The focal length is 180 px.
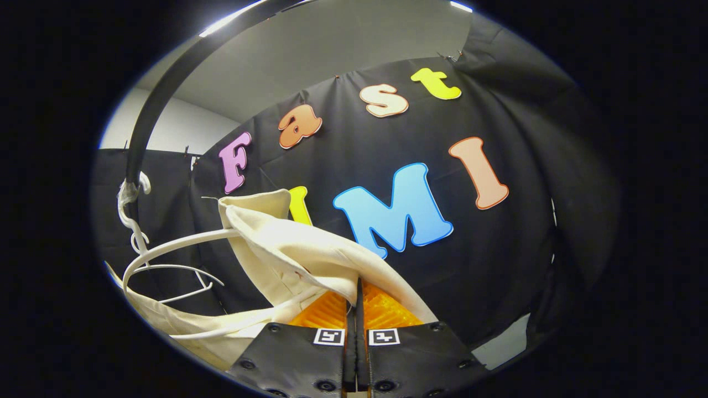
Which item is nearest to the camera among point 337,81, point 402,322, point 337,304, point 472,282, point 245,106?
point 402,322

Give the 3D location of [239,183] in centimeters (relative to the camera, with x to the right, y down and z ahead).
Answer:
(-58.4, -11.3, 74.8)

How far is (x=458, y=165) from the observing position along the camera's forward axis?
53.3cm

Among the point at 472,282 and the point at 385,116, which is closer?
the point at 472,282

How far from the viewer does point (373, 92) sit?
659mm

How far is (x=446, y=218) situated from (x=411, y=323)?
52.0 centimetres

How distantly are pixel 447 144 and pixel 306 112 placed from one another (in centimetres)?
64.4

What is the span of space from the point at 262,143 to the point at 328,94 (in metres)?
0.43

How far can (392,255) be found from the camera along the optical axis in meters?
0.56

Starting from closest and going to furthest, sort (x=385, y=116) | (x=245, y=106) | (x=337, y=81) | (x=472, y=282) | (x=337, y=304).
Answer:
(x=337, y=304)
(x=472, y=282)
(x=385, y=116)
(x=337, y=81)
(x=245, y=106)

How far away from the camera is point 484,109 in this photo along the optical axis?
0.52 metres

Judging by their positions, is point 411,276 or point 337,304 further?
point 411,276

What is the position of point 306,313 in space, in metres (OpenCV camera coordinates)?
(-0.031, 0.079, 0.089)

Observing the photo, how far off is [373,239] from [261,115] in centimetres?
94.0

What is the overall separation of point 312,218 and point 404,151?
0.43m

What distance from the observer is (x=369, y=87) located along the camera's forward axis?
0.67 meters

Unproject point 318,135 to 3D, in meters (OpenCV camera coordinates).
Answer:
(-0.158, -0.328, 0.683)

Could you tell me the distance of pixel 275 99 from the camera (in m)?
2.02

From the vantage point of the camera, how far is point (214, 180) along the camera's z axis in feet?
2.61

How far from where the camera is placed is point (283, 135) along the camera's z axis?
2.377ft

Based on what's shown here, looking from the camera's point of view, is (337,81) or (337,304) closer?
(337,304)

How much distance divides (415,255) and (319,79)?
8.809 feet

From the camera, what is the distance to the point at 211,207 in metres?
0.78
